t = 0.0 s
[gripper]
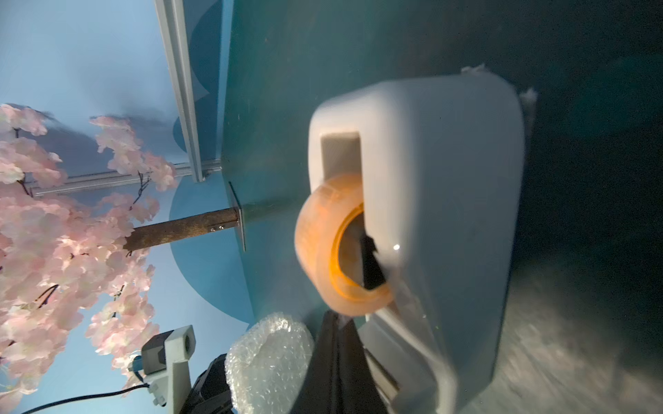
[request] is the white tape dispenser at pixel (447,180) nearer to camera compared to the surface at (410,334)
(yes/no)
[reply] yes
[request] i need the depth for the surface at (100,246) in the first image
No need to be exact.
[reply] ~47 cm
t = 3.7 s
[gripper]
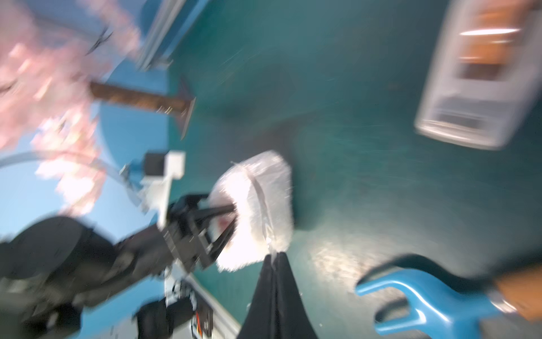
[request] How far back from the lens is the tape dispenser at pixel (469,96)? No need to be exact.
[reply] ~13 cm
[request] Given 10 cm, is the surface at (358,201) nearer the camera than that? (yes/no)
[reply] no
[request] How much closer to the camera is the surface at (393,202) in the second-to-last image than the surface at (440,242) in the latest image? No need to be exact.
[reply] 11 cm
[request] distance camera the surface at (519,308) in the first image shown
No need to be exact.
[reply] ~8 cm
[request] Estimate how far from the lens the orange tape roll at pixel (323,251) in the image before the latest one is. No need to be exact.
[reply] ~7 cm
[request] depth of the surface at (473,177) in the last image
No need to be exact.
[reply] ~15 cm
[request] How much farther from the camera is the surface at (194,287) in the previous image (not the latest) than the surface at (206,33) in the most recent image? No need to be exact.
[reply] 32 cm
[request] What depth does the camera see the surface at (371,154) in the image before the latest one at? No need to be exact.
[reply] ~6 cm
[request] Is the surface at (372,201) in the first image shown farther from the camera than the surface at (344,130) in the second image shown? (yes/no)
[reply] no
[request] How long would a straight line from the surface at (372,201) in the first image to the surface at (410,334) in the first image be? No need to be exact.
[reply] ~5 cm
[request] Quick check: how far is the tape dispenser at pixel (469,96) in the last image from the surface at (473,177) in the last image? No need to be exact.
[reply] ~6 cm
